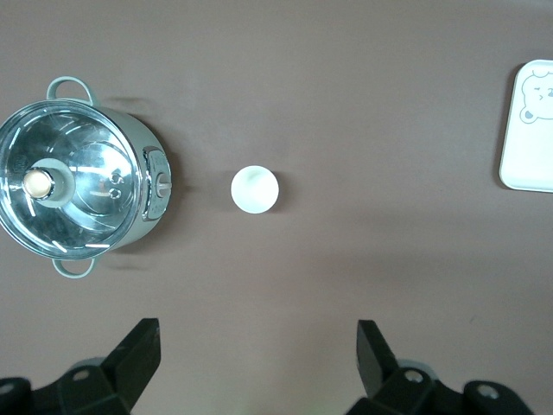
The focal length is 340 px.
| sideways move to the white cup at x=254, y=188 | 3cm left. |
| the white cup at x=254, y=188 offset from the gripper tips along pointing direction | 40cm. |
| the white cup at x=254, y=188 vert. offset from the gripper's centerline, wrist cam | 7cm up. |
